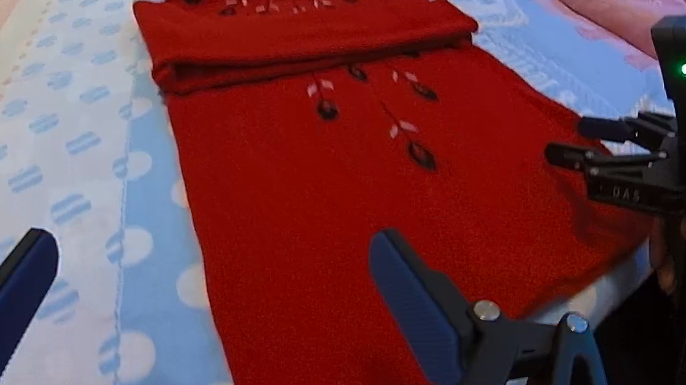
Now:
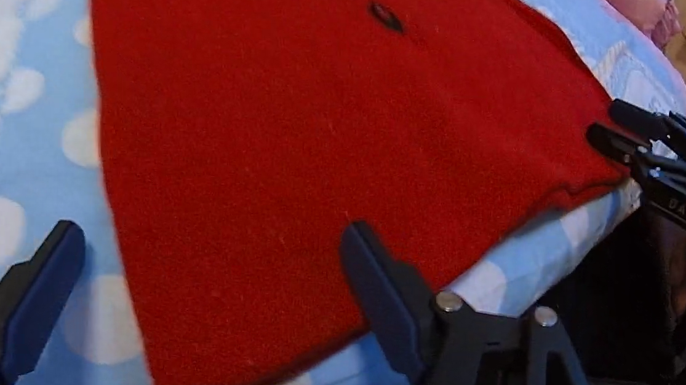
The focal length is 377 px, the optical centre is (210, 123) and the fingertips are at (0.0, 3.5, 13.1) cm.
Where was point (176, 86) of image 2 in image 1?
[260, 245]
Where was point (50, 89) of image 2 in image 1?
[159, 247]
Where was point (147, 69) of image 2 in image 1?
[237, 231]
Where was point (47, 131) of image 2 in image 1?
[163, 281]
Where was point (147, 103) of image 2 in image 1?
[240, 259]
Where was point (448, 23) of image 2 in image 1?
[475, 148]
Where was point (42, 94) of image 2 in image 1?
[153, 250]
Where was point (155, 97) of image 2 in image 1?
[245, 254]
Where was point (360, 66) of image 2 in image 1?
[400, 211]
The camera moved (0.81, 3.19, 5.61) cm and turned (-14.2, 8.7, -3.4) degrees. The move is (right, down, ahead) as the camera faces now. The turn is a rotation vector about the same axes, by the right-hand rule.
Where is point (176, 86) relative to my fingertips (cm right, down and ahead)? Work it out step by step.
Same point in image 1: (260, 245)
Lens distortion: too large to triangulate
Depth by eye ≈ 15.8 cm
Right of the camera = (x - centre x) * depth / focal length = (176 - 210) * 15.8 / 377 = -1.4 cm
Down from the camera = (y - centre y) * depth / focal length = (86 - 123) * 15.8 / 377 = -1.6 cm
From the fingertips = (right, down, depth) - fingertips = (-1.4, -1.6, 15.8) - (0.0, 3.5, 13.1) = (-1.4, -5.1, 2.7) cm
Would closing now pinch that exact spot? no
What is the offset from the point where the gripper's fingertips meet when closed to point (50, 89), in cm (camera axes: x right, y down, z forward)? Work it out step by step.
Same point in image 1: (159, 247)
Lens distortion: too large to triangulate
Depth by eye ≈ 16.3 cm
Right of the camera ≈ -7.4 cm
Down from the camera ≈ -1.6 cm
From the fingertips = (right, down, depth) - fingertips = (-7.4, -1.6, 16.3) - (0.0, 3.5, 13.1) = (-7.4, -5.1, 3.2) cm
Would closing now pinch that exact spot? no
